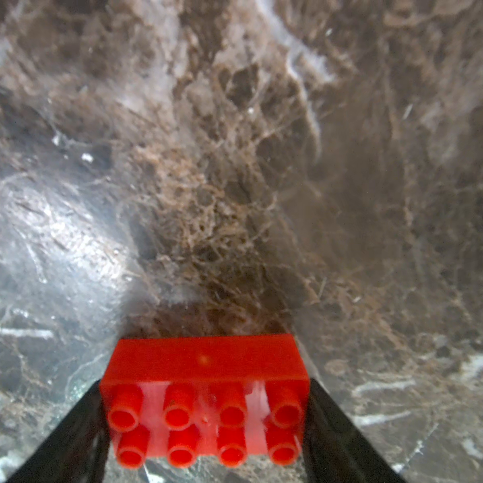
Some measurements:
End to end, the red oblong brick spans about 6 centimetres.
